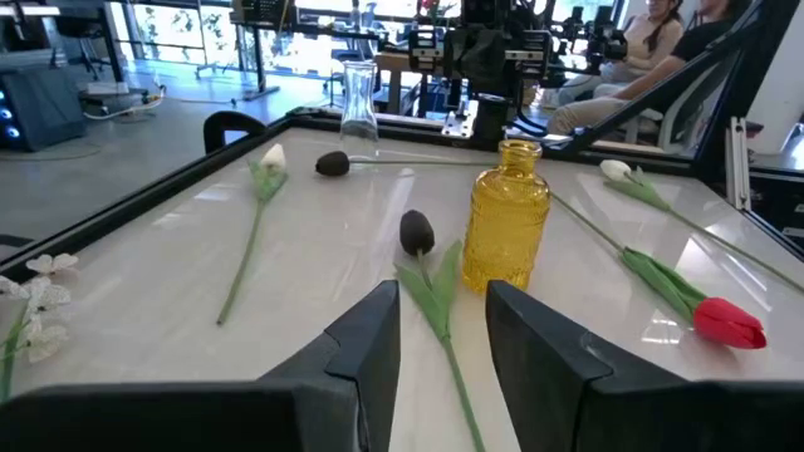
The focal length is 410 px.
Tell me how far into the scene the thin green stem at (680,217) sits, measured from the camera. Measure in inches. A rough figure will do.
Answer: Around 21 inches
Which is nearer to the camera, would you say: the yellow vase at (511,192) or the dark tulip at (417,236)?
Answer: The yellow vase
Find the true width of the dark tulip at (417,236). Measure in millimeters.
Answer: Around 33 millimeters
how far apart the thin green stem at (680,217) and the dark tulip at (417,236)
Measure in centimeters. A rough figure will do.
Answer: Around 38 centimeters
